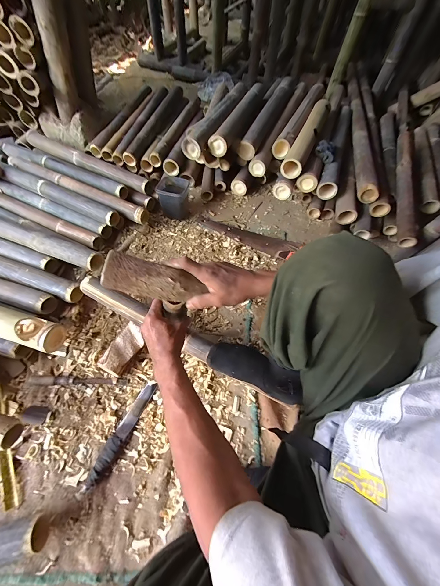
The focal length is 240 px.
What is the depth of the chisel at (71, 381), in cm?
63.7
